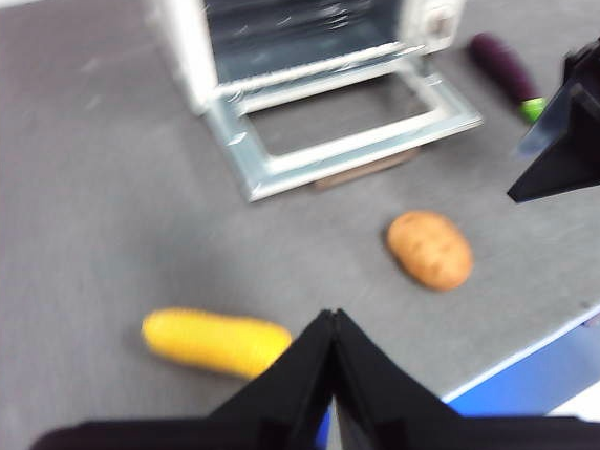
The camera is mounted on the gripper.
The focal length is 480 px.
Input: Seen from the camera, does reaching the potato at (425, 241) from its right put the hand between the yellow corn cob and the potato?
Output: No.
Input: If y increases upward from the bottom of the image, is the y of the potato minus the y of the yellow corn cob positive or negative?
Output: Positive.
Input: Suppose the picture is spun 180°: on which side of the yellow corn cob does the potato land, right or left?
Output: Left.
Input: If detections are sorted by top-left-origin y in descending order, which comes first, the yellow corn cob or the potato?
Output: The yellow corn cob.
